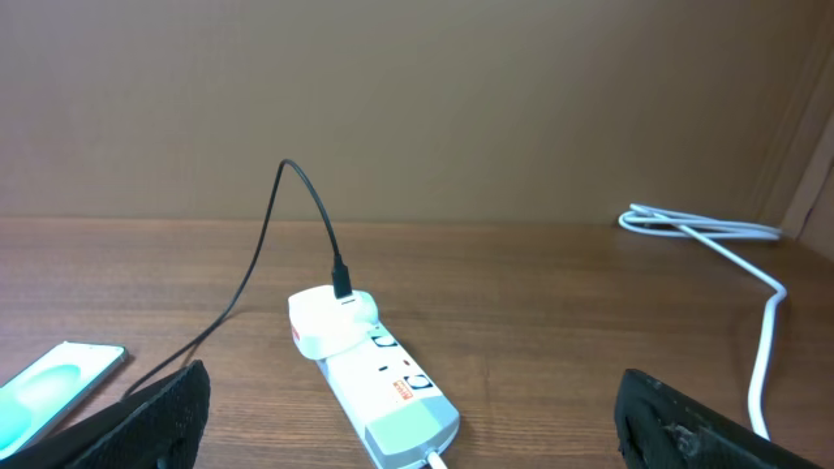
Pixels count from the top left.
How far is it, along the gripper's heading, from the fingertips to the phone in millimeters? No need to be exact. 177 mm
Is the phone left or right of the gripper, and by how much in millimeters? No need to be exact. left by 284 mm
